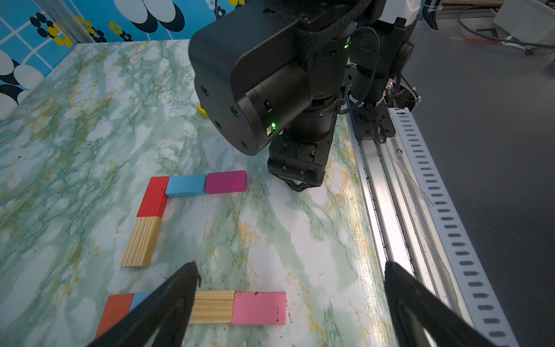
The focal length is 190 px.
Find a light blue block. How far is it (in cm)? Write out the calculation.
Location: (183, 186)
Endpoints: (166, 187), (205, 184)
Size in pixels = √((205 - 166)² + (187 - 184)²) = 39 px
Physical size ≈ 6.1 cm
Depth = focal length × physical size / size in pixels = 190 × 6.1 / 39 = 29.7 cm
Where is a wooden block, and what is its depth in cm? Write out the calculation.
Location: (137, 256)
Endpoints: (130, 238), (154, 246)
Size in pixels = √((154 - 130)² + (246 - 238)²) = 25 px
Physical size ≈ 3.3 cm
Depth = focal length × physical size / size in pixels = 190 × 3.3 / 25 = 25.1 cm
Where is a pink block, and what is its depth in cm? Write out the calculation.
Location: (259, 308)
Endpoints: (233, 308), (286, 308)
Size in pixels = 286 - 233 = 53 px
Physical size ≈ 6.0 cm
Depth = focal length × physical size / size in pixels = 190 × 6.0 / 53 = 21.5 cm
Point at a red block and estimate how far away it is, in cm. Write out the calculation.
Location: (155, 200)
Endpoints: (144, 194), (166, 202)
Size in pixels = √((166 - 144)² + (202 - 194)²) = 23 px
Physical size ≈ 3.5 cm
Depth = focal length × physical size / size in pixels = 190 × 3.5 / 23 = 28.9 cm
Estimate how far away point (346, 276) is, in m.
0.247
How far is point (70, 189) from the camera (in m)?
0.318
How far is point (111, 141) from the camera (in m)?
0.366
